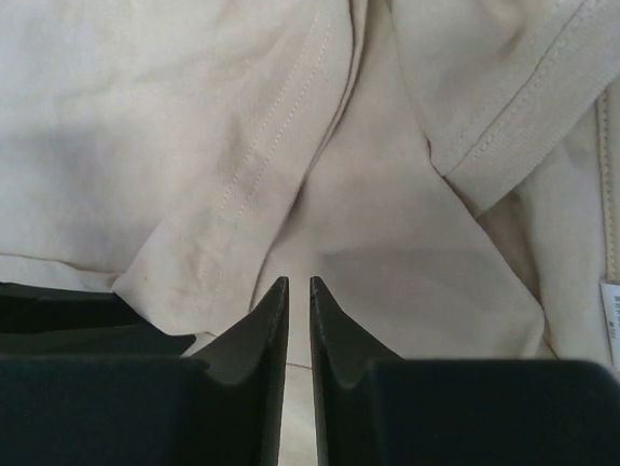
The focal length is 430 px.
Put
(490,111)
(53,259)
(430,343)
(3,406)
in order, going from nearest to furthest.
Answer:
(3,406), (490,111), (430,343), (53,259)

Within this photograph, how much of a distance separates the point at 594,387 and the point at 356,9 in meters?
0.143

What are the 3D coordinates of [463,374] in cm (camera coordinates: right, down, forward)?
(1.2, 1.1, 3.4)

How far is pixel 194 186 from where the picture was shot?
19.5 cm

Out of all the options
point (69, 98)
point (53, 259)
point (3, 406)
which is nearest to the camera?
point (3, 406)

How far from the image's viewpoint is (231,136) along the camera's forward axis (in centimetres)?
18.5

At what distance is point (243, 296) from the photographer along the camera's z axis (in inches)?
7.71

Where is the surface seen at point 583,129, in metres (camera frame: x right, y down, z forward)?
(0.083, -0.031, 0.128)

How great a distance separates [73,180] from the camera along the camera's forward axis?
9.54 inches

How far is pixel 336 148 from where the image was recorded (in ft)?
0.535

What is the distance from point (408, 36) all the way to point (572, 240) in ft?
0.270

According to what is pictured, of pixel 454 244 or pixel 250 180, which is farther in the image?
pixel 250 180

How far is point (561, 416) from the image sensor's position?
0.104ft

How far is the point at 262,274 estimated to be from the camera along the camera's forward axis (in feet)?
0.632

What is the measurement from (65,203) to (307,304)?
16.7cm

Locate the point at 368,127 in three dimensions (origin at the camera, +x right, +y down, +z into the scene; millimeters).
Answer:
(21, -39, 156)

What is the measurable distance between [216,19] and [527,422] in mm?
181

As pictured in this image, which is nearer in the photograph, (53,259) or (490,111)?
(490,111)

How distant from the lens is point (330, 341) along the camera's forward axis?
0.292ft

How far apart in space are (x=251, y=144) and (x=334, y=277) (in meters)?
0.066

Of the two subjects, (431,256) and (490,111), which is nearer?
(490,111)

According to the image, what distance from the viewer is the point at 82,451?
0.097 feet
